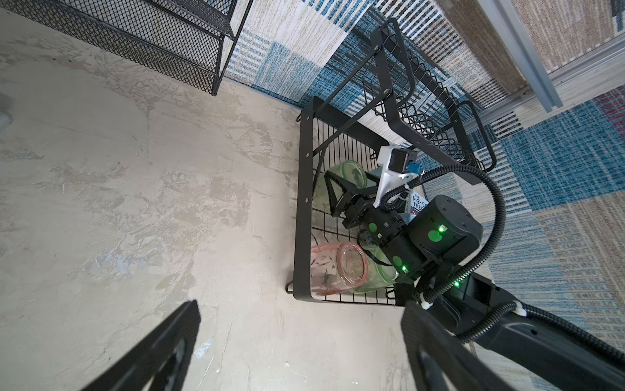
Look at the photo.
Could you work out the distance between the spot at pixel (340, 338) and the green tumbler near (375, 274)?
0.14 m
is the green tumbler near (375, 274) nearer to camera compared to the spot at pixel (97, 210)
No
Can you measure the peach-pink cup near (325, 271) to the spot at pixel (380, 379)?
0.27 m
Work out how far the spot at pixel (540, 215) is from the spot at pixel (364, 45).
0.64 m
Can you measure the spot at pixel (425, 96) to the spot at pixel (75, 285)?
0.80 m
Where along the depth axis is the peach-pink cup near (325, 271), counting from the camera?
0.34 m
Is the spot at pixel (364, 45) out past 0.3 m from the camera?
Yes
